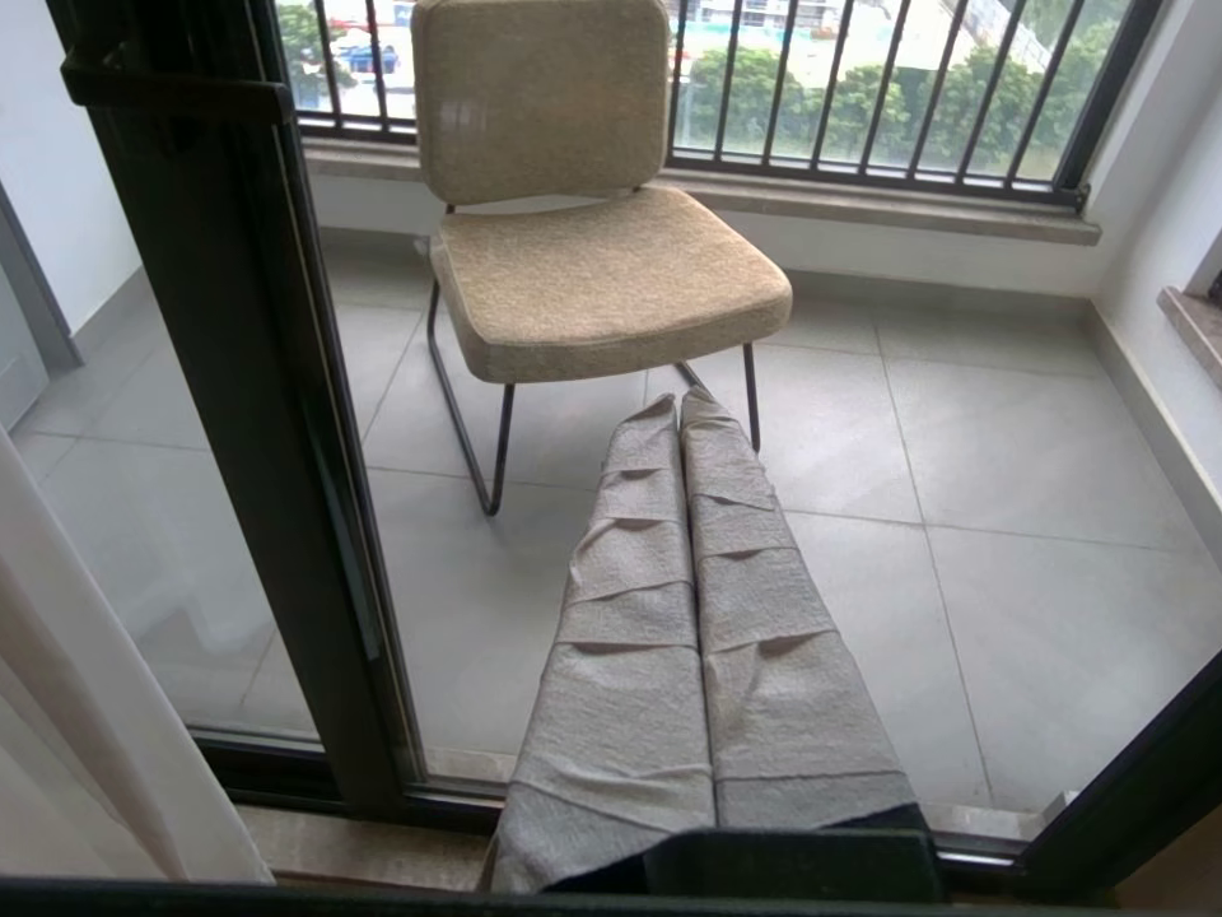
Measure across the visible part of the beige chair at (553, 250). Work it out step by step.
Actual size: about 62.2 cm
Endpoints: (429, 258), (747, 239)
Apparent size = sqrt((747 - 429)^2 + (258 - 239)^2) = 319 px
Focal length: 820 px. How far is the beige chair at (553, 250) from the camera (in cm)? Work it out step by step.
Distance = focal length * actual size / apparent size = 820 * 62.2 / 319 = 159.9 cm
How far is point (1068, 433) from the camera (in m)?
1.812
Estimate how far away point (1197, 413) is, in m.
1.698
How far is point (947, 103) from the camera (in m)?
1.931
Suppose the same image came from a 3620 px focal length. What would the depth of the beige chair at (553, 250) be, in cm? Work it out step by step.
Distance = focal length * actual size / apparent size = 3620 * 62.2 / 319 = 705.8 cm
